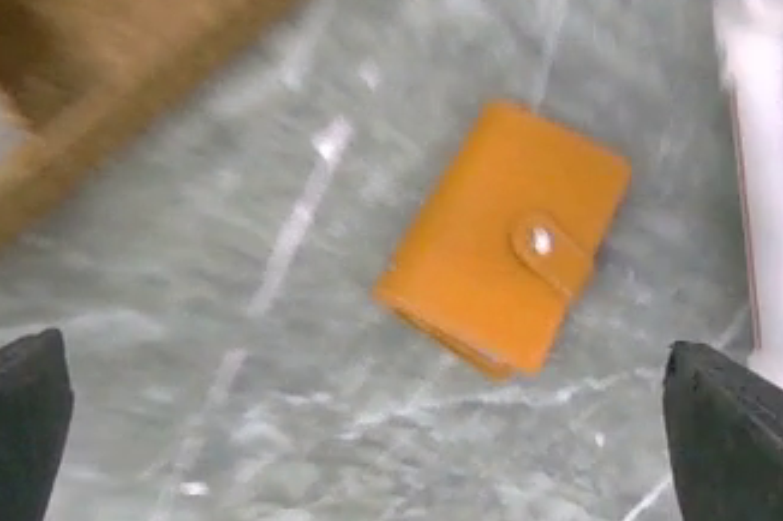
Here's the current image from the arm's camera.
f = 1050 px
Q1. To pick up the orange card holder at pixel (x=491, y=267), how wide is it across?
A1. That'd be about 7.6 cm.

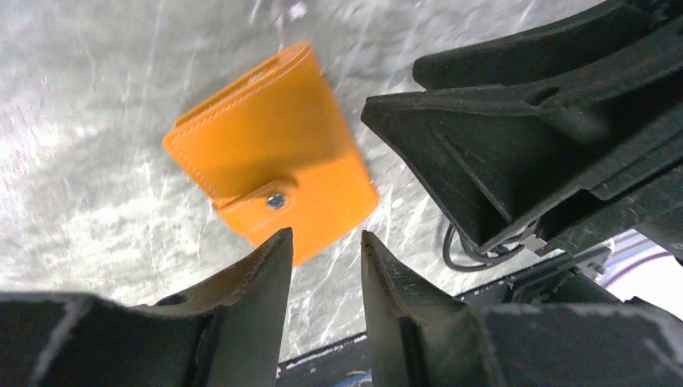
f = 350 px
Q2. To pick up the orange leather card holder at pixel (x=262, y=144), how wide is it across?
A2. That'd be about 7.4 cm.

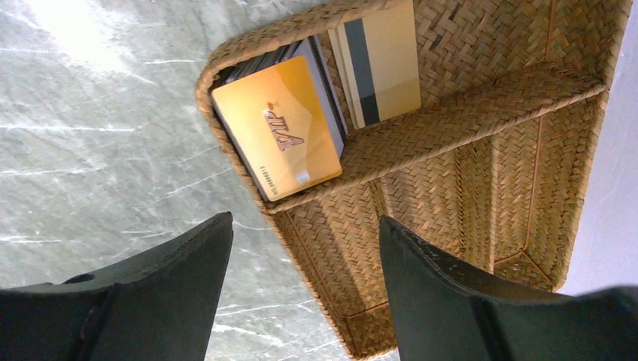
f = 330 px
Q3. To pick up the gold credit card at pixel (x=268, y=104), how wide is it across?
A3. That'd be about 5.6 cm.

